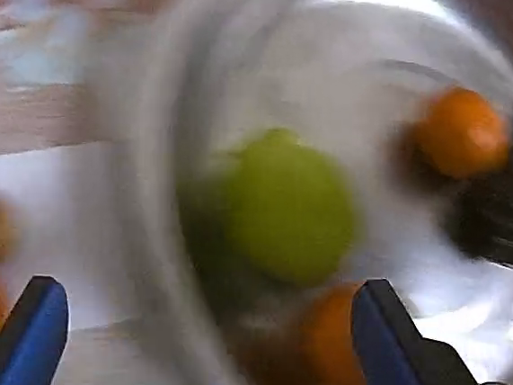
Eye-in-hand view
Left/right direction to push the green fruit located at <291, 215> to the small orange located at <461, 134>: right.
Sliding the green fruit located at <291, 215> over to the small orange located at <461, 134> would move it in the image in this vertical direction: up.
